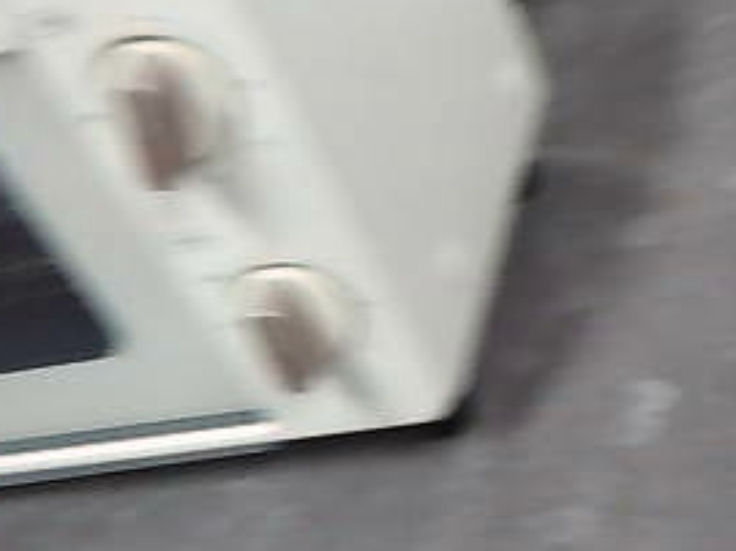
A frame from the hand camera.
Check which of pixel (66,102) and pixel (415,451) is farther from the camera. pixel (415,451)
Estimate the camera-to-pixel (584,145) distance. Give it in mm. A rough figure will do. 550
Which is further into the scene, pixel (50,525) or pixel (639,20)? pixel (639,20)
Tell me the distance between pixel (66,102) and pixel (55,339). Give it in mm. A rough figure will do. 101
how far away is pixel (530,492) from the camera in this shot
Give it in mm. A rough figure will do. 388
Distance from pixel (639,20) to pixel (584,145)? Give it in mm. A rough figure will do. 116
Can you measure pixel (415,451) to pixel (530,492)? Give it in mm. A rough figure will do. 52
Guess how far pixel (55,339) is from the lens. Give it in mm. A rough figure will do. 420
